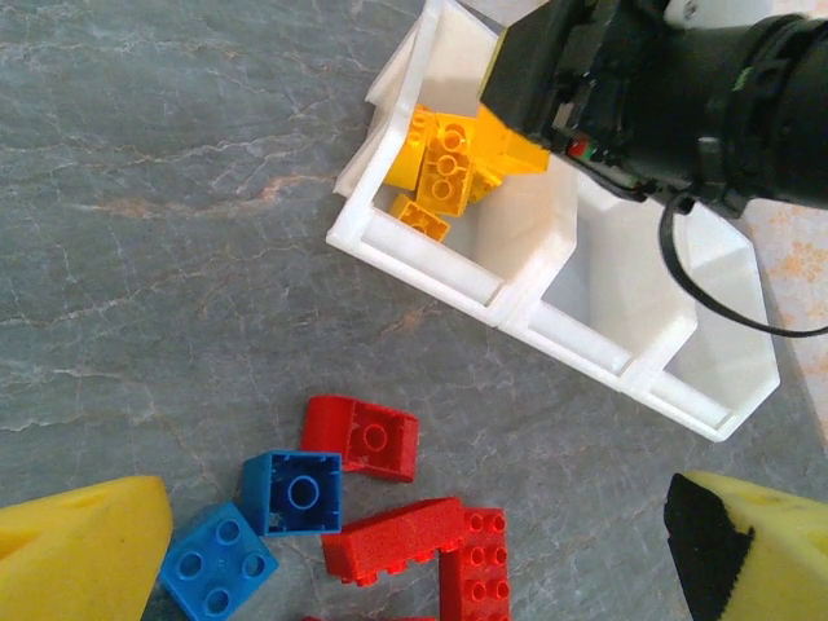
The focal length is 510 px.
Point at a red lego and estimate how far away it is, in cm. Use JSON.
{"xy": [401, 536], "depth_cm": 23.1}
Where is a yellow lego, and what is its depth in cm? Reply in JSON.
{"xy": [418, 216], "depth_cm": 31.6}
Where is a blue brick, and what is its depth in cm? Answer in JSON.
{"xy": [216, 563], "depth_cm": 18.0}
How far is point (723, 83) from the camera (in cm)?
16.7
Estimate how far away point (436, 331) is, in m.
0.326
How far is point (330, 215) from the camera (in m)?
0.313
